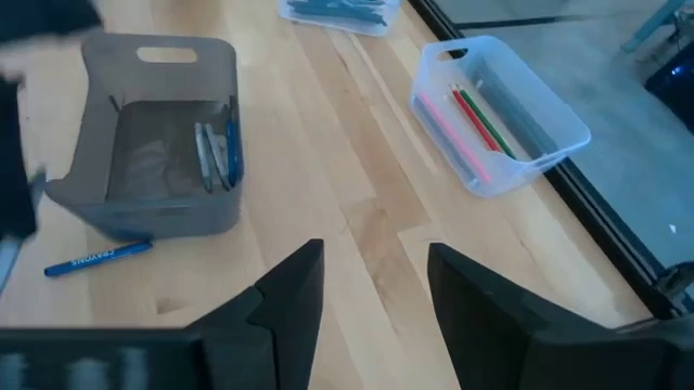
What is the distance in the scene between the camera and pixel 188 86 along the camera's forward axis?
391 mm

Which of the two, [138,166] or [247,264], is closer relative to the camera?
[247,264]

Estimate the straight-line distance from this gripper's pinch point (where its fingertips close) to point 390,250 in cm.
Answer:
26.2

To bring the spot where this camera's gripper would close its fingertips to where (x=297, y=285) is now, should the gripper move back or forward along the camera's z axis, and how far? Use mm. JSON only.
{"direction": "back", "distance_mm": 36}

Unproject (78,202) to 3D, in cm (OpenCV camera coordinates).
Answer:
(-21.1, 0.7, 27.6)

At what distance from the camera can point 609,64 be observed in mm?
2362

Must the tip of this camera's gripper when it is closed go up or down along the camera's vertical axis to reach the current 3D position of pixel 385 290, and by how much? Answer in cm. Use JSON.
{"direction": "down", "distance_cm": 7.6}

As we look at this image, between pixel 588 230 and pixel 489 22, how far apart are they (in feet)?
7.711

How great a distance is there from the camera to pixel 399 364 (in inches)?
12.11

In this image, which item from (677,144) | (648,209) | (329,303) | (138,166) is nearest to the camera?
(329,303)

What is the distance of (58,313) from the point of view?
0.277 meters

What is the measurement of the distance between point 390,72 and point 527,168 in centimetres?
24.8

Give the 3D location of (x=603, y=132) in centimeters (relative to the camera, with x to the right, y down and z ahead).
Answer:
(143.3, -33.6, 194.7)

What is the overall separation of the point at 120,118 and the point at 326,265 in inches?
10.92

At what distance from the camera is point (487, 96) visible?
0.510m

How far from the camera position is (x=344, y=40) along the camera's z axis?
538mm

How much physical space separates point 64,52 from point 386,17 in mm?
437

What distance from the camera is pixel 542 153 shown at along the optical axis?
454 millimetres

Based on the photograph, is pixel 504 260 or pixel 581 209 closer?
pixel 504 260

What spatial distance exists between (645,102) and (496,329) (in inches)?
113.39

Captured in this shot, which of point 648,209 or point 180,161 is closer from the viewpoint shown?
point 180,161

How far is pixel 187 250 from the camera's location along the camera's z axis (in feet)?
1.061

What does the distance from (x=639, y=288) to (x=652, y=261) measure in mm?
39

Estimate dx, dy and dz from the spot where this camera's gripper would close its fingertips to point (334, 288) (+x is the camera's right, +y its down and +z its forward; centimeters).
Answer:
(-2.2, 7.2, 22.3)

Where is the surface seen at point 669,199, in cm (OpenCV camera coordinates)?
(163.4, 3.5, 176.6)

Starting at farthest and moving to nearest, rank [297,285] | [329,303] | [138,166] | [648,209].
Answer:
[648,209]
[138,166]
[329,303]
[297,285]

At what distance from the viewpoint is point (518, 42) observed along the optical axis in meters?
2.274
